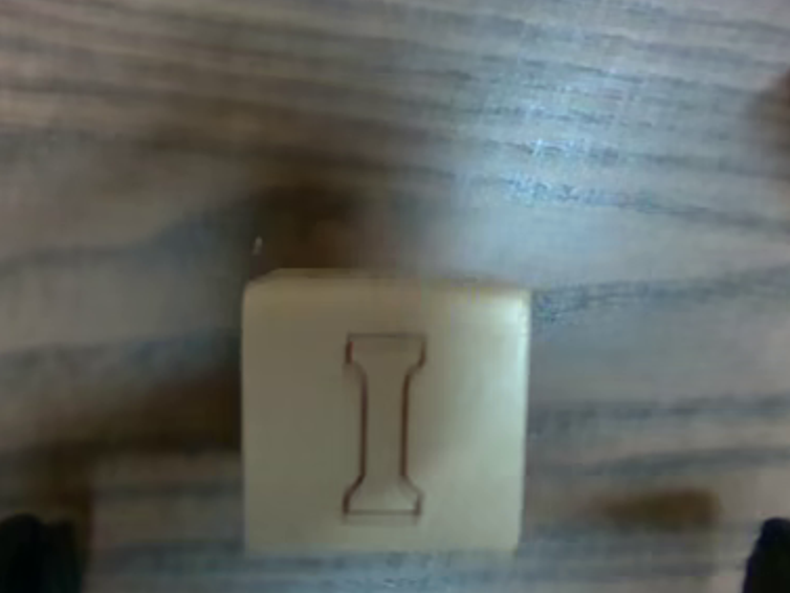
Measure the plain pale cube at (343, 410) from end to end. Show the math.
Real size ≈ 2.9 cm
Edge pixels: (244, 410), (524, 410)
Apparent size = 524 − 244 = 280 px
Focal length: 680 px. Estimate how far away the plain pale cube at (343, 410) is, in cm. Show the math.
Distance = focal length × real size / apparent size = 680 × 2.9 / 280 = 7.0 cm
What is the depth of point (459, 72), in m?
0.097
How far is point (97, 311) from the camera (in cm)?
10.0
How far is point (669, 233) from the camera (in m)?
0.101
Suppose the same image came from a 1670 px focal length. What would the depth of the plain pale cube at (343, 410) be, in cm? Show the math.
Distance = focal length × real size / apparent size = 1670 × 2.9 / 280 = 17.3 cm
